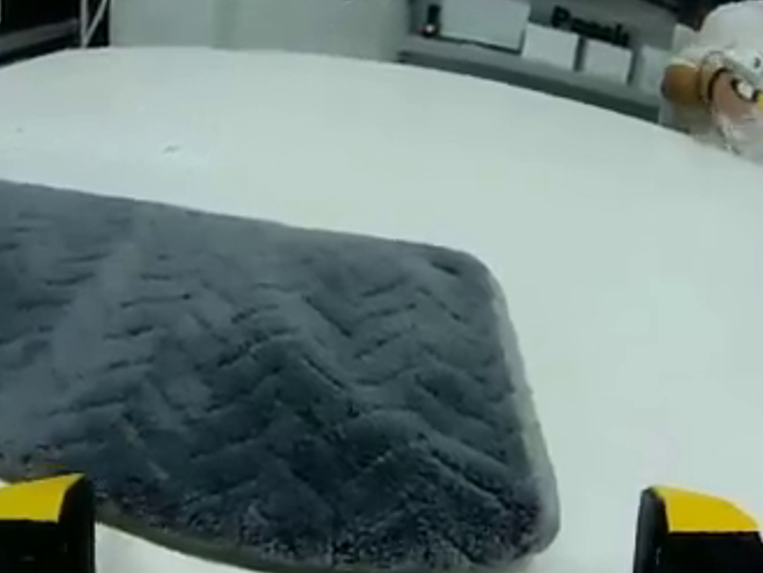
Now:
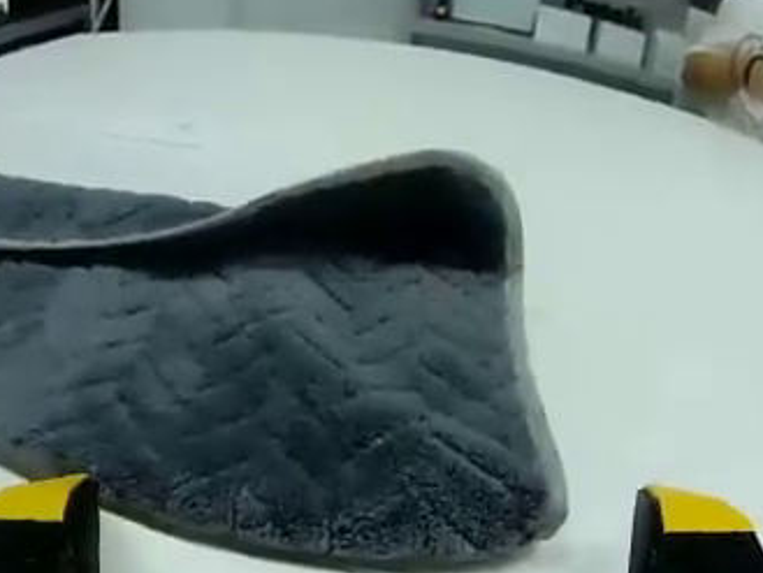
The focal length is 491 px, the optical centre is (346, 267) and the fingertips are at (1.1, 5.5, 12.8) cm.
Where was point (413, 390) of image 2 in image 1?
[412, 410]
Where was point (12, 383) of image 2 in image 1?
[20, 402]
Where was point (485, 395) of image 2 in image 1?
[481, 411]
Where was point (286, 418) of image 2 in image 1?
[291, 438]
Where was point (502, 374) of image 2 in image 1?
[498, 388]
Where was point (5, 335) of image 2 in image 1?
[13, 354]
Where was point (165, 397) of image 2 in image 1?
[173, 417]
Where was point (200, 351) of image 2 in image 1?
[206, 372]
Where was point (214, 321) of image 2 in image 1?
[219, 342]
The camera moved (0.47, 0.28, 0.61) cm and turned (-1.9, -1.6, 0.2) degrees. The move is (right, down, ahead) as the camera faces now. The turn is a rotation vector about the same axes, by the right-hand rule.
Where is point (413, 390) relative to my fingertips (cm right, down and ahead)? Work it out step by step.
Same point in image 1: (412, 410)
Lens distortion: small
Corrected for the turn = (412, 410) rotated by (1.9, 1.6, -0.2) degrees = (426, 393)
Shift in x = 426 - 413 = 13 px
Pixels from centre = 426 - 346 = 80 px
Depth = (focal length * move right - pixels from centre * move ahead) / shift = (491 * 0.47 - 80 * 0.61) / 13 = (230.77 - 48.8) / 13 = 181.97 / 13 = 14.0 cm
Right of the camera = (x - centre x) * depth / focal length = (413 - 346) * 14.0 / 491 = 1.9 cm
Down from the camera = (y - centre y) * depth / focal length = (390 - 267) * 14.0 / 491 = 3.5 cm
From the fingertips = (right, down, depth) - fingertips = (1.9, 3.5, 14.0) - (1.1, 5.5, 12.8) = (0.8, -2.0, 1.2) cm
Is that point where the fingertips would close? no
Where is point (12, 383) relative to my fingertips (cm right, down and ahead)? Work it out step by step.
Same point in image 1: (20, 402)
Lens distortion: large, but it mostly cancels out here
Corrected for the turn = (20, 402) rotated by (1.9, 1.6, -0.2) degrees = (42, 383)
Shift in x = 42 - 12 = 30 px
Pixels from centre = 42 - 346 = -304 px
Depth = (focal length * move right - pixels from centre * move ahead) / shift = (491 * 0.47 - (-304) * 0.61) / 30 = (230.77 - (-185.44)) / 30 = 416.21 / 30 = 13.9 cm
Right of the camera ~ -11.6 cm
Down from the camera ~ 4.1 cm
From the fingertips = (right, down, depth) - fingertips = (-11.6, 4.1, 13.9) - (1.1, 5.5, 12.8) = (-12.7, -1.4, 1.1) cm
Is that point where the fingertips would close? no
